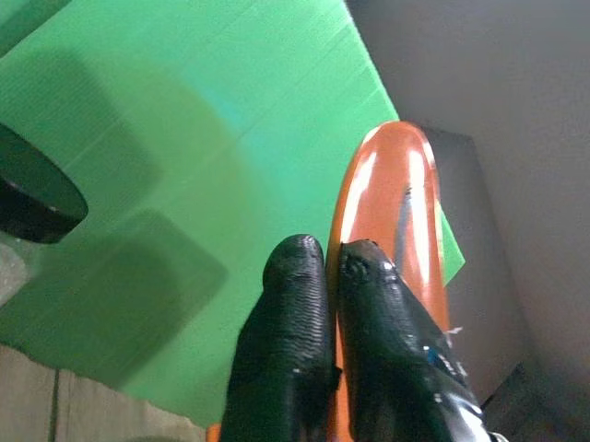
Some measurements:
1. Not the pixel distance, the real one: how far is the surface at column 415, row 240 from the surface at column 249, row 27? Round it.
0.27 m.
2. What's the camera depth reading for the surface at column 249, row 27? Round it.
0.35 m.
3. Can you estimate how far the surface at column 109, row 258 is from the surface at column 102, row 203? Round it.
0.06 m.
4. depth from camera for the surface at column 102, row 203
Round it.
0.34 m.
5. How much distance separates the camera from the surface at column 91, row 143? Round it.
0.32 m.
